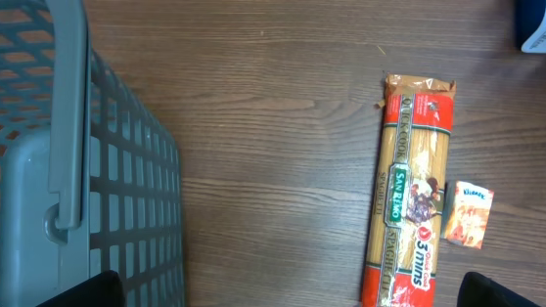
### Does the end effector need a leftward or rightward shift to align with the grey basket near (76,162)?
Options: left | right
left

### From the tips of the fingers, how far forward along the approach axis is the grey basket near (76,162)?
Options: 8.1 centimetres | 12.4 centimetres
8.1 centimetres

